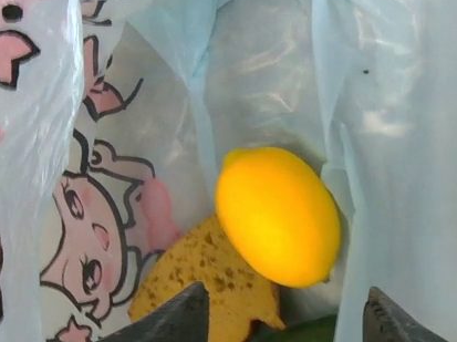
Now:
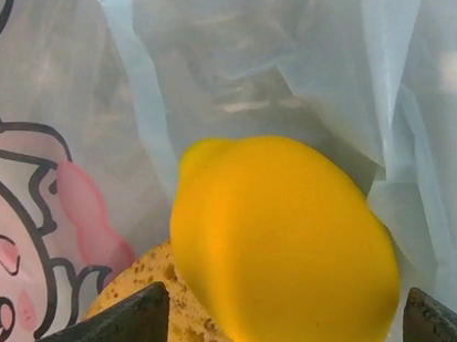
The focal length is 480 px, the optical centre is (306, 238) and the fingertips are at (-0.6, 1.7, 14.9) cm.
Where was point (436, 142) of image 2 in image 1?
[360, 157]
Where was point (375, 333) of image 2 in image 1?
[327, 266]
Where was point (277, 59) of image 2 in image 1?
[279, 116]
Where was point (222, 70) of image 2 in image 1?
[250, 123]
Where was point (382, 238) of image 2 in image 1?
[330, 204]
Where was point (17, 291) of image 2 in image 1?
[104, 261]
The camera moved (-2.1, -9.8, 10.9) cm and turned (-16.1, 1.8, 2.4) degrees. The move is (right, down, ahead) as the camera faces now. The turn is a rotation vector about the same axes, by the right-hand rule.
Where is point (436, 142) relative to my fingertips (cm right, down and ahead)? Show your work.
In image 1: (360, 157)
Lens distortion: small
Without the rotation = (360, 157) rotated by (16.1, -1.8, -2.4) degrees = (342, 6)
Disparity in y = 6 - 142 = -136 px
Pixels from centre = 6 - 238 = -232 px
Depth = (focal length × move down - pixels from centre × move ahead) / disparity = (480 × (-9.8) - (-232) × 10.9) / (-136) = (-4704 - (-2528.8)) / (-136) = -2175.2 / (-136) = 16.0 cm
Right of the camera = (x - centre x) × depth / focal length = (436 - 306) × 16.0 / 480 = 4.3 cm
Down from the camera = (y - centre y) × depth / focal length = (142 - 238) × 16.0 / 480 = -3.2 cm
From the fingertips = (right, down, depth) - fingertips = (4.3, -3.2, 16.0) - (-0.6, 1.7, 14.9) = (4.9, -4.9, 1.1) cm
Is that point where the fingertips would close? no
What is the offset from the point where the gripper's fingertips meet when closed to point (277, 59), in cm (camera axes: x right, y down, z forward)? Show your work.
In image 1: (279, 116)
Lens distortion: small
Without the rotation = (279, 116) rotated by (16.1, -1.8, -2.4) degrees = (251, -42)
Disparity in y = -42 - 59 = -101 px
Pixels from centre = -42 - 238 = -280 px
Depth = (focal length × move down - pixels from centre × move ahead) / disparity = (480 × (-9.8) - (-280) × 10.9) / (-101) = (-4704 - (-3052)) / (-101) = -1652 / (-101) = 16.4 cm
Right of the camera = (x - centre x) × depth / focal length = (277 - 306) × 16.4 / 480 = -1.0 cm
Down from the camera = (y - centre y) × depth / focal length = (59 - 238) × 16.4 / 480 = -6.1 cm
From the fingertips = (right, down, depth) - fingertips = (-1.0, -6.1, 16.4) - (-0.6, 1.7, 14.9) = (-0.4, -7.8, 1.5) cm
Is that point where the fingertips would close? no
